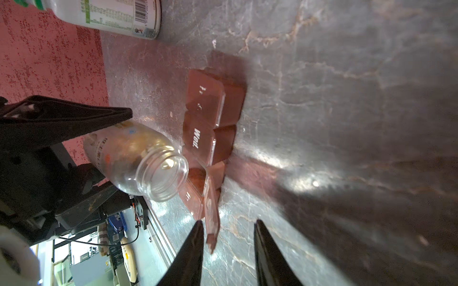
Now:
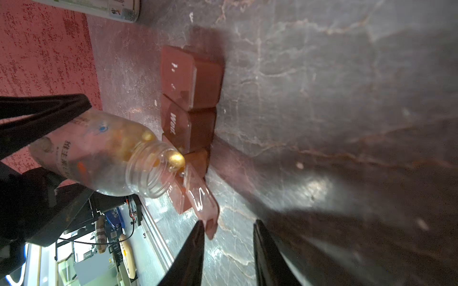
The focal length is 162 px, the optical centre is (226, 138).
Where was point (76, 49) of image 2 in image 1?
[87, 55]
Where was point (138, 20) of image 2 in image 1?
[158, 37]
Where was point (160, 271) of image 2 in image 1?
hidden
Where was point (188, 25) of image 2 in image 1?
[210, 50]
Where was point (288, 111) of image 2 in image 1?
[305, 136]
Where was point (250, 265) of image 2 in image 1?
hidden
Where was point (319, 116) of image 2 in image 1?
[334, 144]
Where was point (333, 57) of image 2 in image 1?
[347, 96]
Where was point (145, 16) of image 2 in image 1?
[165, 35]
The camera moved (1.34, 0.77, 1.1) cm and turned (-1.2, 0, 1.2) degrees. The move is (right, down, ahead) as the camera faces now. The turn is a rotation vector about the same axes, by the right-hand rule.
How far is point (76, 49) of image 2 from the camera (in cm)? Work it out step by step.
Match in image 1: (87, 55)
Lens distortion: small, but non-square pixels can throw off triangulation
Estimated depth ≈ 49.3 cm
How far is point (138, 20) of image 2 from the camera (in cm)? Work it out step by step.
Match in image 1: (158, 37)
Lens distortion: small, but non-square pixels can throw off triangulation
Estimated depth ≈ 17.9 cm
